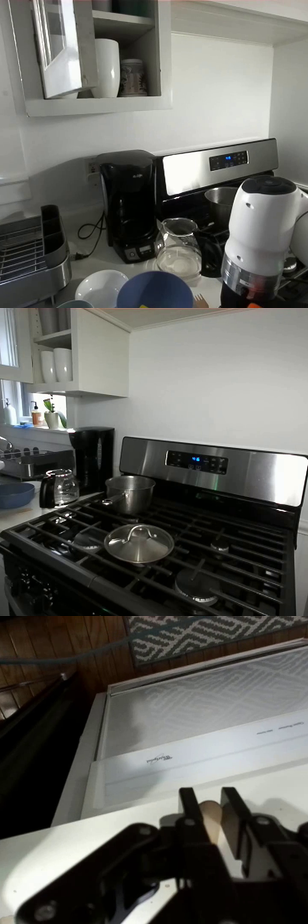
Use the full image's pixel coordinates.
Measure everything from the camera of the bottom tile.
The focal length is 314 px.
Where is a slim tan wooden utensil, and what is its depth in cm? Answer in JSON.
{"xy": [212, 819], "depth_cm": 17.7}
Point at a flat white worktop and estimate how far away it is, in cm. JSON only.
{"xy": [56, 850], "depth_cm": 19.8}
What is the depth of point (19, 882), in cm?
19.7
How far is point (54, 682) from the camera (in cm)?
68.4
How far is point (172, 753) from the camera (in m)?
0.352
